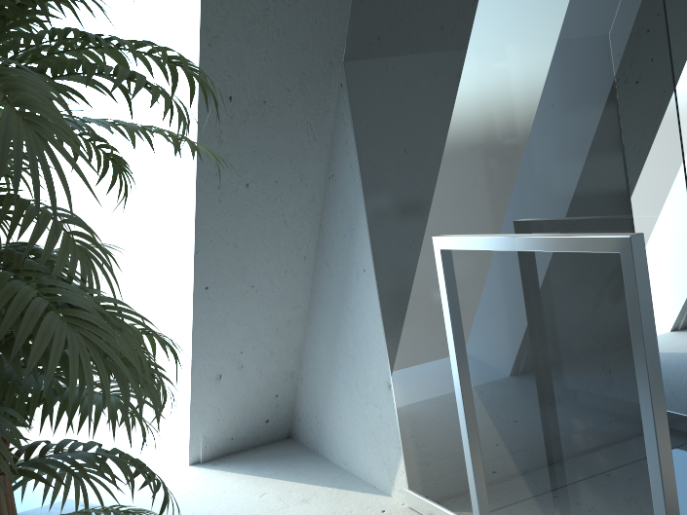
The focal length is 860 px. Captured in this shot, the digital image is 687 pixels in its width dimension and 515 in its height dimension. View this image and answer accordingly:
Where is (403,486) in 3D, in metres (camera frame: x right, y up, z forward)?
(0.19, -0.71, 2.68)

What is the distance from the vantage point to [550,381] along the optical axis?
1.91 meters

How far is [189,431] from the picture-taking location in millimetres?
3280

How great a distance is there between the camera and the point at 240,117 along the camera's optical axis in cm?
250

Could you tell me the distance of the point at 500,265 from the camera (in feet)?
6.56

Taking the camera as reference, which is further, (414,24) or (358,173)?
(358,173)

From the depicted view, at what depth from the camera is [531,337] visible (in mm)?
1941

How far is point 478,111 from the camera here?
1965mm

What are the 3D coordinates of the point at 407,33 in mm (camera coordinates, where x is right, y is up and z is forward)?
(161, 564, 2178)

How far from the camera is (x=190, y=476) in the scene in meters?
3.27

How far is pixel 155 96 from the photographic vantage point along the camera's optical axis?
1231 millimetres

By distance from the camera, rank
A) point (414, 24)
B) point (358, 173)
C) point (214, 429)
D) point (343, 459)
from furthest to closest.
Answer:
point (214, 429) > point (343, 459) > point (358, 173) > point (414, 24)

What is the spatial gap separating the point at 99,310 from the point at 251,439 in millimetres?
2506

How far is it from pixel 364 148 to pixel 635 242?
1186 mm

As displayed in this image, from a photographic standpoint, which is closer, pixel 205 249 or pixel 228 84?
pixel 228 84

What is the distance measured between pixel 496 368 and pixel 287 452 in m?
1.51

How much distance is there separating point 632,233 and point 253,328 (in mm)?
1838

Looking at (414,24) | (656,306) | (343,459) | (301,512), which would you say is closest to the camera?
(656,306)

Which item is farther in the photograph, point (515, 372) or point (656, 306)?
point (515, 372)

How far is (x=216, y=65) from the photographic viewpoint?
7.75 feet

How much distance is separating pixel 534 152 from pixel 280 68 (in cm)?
92

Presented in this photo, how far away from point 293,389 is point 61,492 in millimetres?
966

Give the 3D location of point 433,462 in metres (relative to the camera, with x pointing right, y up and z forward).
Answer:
(0.25, -0.59, 2.48)
